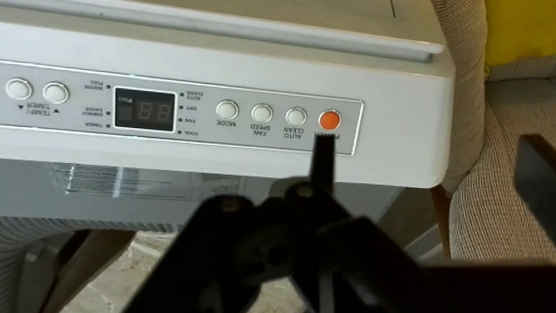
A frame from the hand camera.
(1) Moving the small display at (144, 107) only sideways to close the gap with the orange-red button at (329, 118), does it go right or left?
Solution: Right.
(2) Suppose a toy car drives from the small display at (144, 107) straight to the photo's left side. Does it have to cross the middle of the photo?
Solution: No.
